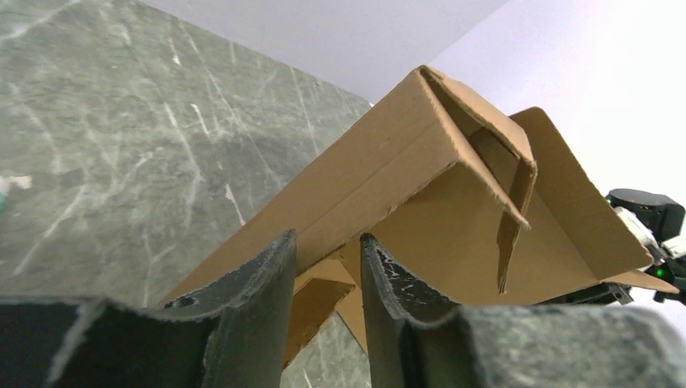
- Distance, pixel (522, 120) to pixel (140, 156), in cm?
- 34.7 cm.
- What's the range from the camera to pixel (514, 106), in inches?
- 32.6 in.
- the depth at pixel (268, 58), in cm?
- 63.7 cm.
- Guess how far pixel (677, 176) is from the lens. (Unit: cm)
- 67.6 cm.
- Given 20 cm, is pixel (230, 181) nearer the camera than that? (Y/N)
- N.
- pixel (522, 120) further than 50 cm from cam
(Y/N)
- N.
